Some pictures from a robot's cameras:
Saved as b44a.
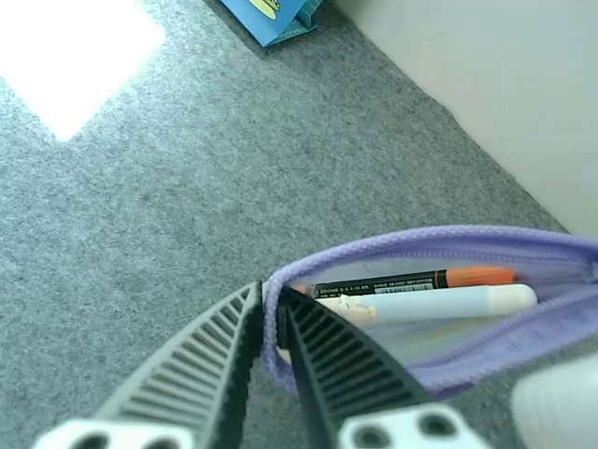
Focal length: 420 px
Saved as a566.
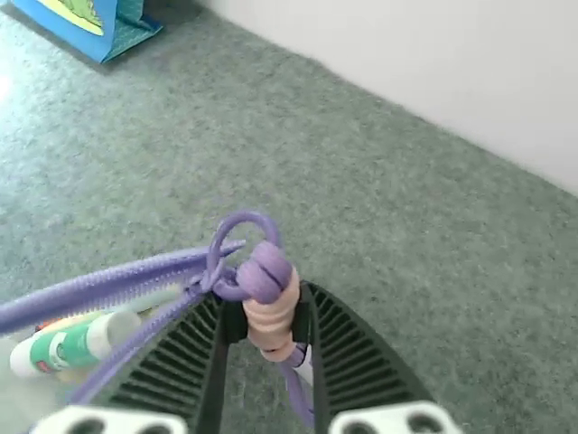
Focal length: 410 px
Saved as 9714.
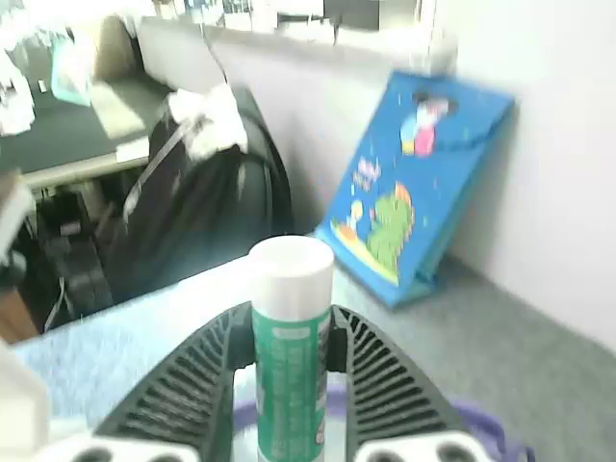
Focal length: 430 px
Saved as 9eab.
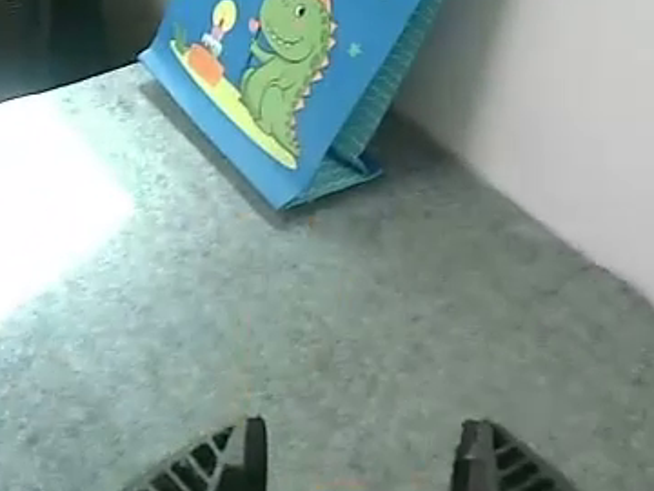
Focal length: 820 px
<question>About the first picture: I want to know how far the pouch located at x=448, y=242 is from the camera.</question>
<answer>Approx. 15.3 centimetres</answer>
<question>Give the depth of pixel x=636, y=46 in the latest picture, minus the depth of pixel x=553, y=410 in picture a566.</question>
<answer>15.7 centimetres</answer>
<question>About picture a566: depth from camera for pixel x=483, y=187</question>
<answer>Approx. 37.6 centimetres</answer>
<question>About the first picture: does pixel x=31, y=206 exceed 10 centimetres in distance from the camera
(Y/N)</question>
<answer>Y</answer>
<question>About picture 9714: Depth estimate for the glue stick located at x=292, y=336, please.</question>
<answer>Approx. 11.4 centimetres</answer>
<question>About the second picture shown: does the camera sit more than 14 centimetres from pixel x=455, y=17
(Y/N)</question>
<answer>Y</answer>
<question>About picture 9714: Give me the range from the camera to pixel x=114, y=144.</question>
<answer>Approx. 114.1 centimetres</answer>
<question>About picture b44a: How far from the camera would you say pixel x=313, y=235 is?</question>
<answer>Approx. 35.5 centimetres</answer>
